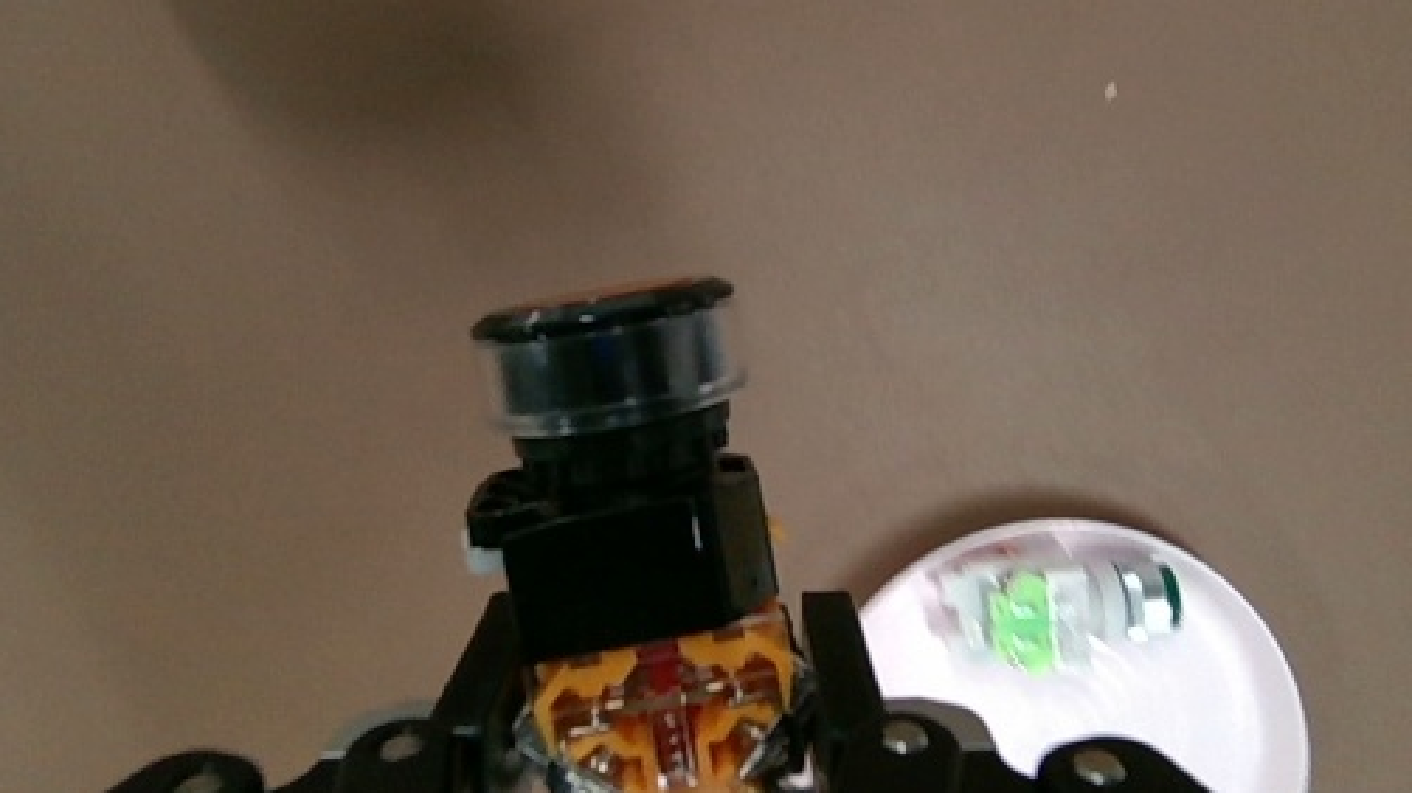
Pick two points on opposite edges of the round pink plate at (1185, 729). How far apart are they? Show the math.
True span ≈ 16.4 cm
Opposite edges: (875, 594), (1306, 715)
Span in pixels = √((1306 − 875)² + (715 − 594)²) = 448 px
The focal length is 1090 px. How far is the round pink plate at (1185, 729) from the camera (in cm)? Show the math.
Depth = focal length × true span ÷ span in pixels = 1090 × 16.4 ÷ 448 = 39.9 cm
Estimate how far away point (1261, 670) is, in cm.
40.0
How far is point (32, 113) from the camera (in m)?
0.390
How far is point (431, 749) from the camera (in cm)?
11.5
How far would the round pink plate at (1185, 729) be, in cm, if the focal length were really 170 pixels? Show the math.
Depth = focal length × true span ÷ span in pixels = 170 × 16.4 ÷ 448 = 6.2 cm
